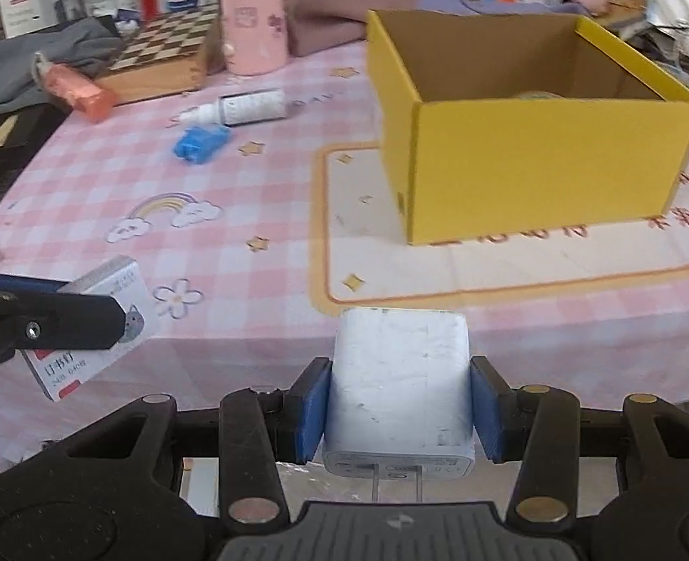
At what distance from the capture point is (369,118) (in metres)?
0.50

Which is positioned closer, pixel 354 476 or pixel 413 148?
pixel 354 476

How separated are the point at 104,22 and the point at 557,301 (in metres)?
0.81

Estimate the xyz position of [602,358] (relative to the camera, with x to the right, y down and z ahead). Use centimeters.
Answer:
(19.2, 6.1, 33.0)

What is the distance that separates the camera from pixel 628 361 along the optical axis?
338 millimetres

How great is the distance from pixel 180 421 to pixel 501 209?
304 millimetres

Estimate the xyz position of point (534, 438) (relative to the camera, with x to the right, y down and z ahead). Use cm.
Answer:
(3.0, 2.6, 7.4)

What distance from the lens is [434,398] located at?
4.79 inches

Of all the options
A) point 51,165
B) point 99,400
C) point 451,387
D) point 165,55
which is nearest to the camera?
point 451,387

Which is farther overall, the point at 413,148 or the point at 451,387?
the point at 413,148

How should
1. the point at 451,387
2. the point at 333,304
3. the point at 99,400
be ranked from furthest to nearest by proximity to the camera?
1. the point at 99,400
2. the point at 333,304
3. the point at 451,387

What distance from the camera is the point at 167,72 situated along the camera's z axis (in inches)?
21.75

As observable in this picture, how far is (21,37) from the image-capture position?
2.098ft

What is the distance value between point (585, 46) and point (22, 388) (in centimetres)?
64.7

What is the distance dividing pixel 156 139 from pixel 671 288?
0.52 metres

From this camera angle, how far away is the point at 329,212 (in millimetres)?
395

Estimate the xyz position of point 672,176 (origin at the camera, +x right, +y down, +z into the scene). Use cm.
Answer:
(27.0, -8.4, 33.5)

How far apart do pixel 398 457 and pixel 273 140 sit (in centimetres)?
41.5

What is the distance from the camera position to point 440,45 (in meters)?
0.45

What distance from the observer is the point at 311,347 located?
316 millimetres

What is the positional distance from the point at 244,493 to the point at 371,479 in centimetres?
7.1

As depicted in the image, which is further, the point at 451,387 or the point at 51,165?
the point at 51,165

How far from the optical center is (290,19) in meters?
0.64
